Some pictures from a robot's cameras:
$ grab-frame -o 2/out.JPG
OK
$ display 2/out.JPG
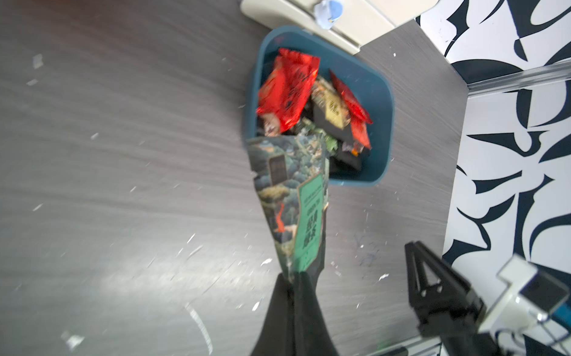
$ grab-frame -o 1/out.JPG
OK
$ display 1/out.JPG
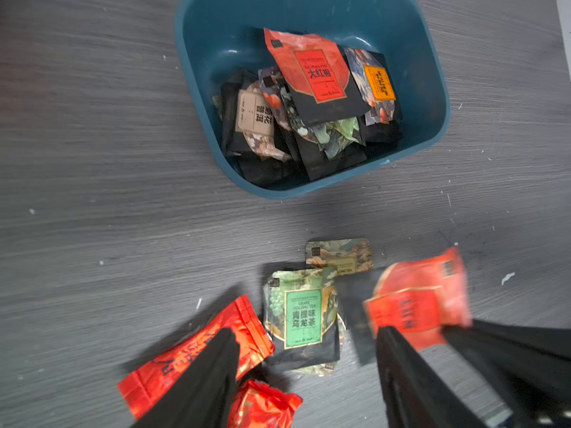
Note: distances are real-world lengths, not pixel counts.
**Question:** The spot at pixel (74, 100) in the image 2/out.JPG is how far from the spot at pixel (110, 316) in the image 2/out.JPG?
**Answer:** Around 20.3cm

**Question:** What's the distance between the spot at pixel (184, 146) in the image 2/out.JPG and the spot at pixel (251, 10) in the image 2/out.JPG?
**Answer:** Around 17.5cm

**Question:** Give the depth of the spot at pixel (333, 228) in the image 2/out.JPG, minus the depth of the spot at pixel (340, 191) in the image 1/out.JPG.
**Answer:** 10.4cm

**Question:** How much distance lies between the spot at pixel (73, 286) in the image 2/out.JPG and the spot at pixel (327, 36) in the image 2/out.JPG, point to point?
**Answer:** Around 38.7cm

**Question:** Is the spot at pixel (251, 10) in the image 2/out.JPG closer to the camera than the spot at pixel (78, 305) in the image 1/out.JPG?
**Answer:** No

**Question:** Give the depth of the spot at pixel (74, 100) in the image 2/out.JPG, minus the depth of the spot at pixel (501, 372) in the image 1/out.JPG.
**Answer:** 4.6cm

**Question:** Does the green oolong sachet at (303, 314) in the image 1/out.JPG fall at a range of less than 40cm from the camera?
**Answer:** Yes

